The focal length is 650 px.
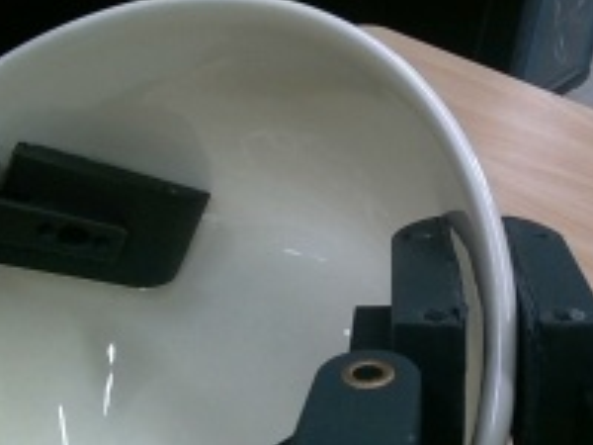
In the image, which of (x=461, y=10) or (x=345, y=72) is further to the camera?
(x=461, y=10)

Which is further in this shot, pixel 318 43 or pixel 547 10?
pixel 547 10

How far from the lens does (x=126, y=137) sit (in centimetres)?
12.9

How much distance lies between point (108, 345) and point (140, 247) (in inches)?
1.23

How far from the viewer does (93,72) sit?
0.114 metres

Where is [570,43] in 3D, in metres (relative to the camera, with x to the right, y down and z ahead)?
(0.771, -0.510, 1.720)

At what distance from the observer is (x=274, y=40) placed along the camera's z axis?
10.2 cm

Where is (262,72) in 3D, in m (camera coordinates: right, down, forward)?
(-0.005, -0.025, 0.110)

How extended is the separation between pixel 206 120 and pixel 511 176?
34.3cm

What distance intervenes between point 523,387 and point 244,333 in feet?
0.282

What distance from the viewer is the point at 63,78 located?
0.375ft

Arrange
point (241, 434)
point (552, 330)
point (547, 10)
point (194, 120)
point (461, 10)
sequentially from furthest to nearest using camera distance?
point (547, 10) → point (461, 10) → point (241, 434) → point (194, 120) → point (552, 330)

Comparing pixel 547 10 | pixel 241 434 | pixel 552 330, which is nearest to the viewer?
pixel 552 330

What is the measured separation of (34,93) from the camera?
0.385ft

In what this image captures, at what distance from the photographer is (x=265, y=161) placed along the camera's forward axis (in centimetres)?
13.0

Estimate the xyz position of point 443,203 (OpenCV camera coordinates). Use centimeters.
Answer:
(2.2, -0.3, 9.6)

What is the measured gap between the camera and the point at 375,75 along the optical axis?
0.314 ft

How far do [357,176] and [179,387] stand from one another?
0.208ft

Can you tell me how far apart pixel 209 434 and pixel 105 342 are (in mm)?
30

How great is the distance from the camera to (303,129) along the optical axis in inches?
4.67

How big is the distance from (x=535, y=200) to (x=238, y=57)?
13.24 inches

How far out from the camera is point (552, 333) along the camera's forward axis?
68 mm

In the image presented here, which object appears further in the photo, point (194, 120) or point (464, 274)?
point (194, 120)
